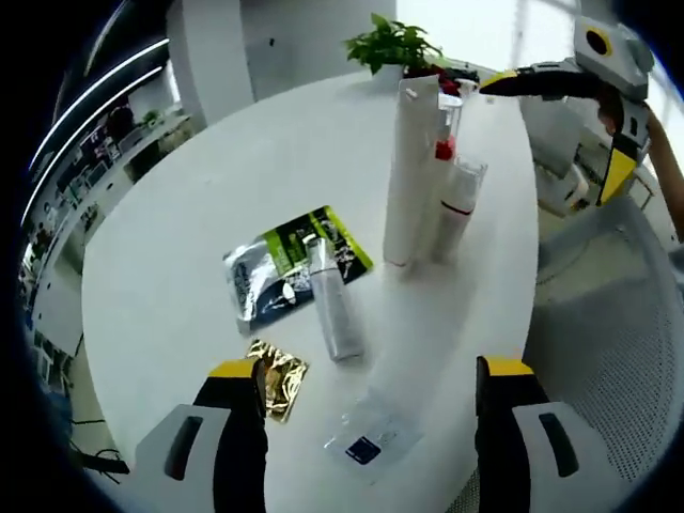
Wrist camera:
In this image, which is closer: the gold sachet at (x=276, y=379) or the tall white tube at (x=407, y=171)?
tall white tube
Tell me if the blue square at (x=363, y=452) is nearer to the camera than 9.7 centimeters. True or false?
False
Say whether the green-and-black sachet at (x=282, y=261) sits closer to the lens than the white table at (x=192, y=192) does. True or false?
True
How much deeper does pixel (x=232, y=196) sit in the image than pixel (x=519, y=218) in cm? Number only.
5
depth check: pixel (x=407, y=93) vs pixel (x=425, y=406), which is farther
pixel (x=425, y=406)
